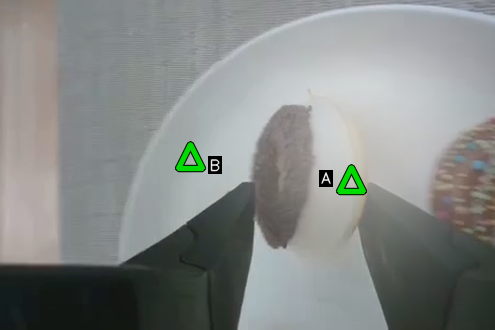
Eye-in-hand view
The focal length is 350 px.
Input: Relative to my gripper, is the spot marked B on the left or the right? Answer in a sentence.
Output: In this image, the spot marked B sits on the gripper's left.
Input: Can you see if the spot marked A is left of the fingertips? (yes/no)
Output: no
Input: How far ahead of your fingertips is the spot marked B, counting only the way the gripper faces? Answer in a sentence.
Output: Along where the gripper points, the separation between its tips and the spot marked B is 4 cm.
